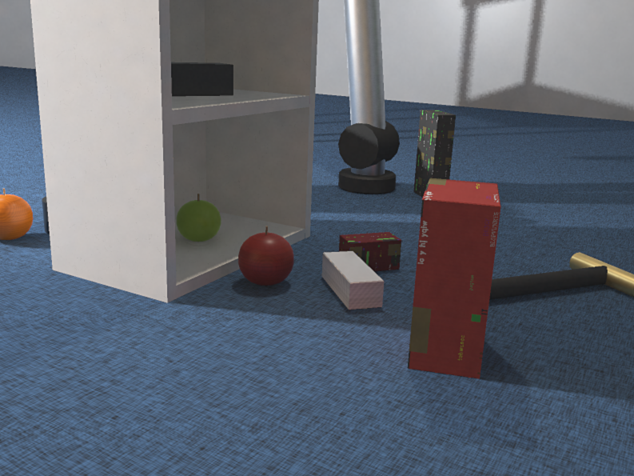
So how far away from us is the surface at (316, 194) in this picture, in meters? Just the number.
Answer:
1.312
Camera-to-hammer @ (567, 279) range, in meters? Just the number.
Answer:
0.830
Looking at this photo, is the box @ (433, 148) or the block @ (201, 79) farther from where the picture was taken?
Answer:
box
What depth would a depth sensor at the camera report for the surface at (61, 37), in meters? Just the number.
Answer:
0.738
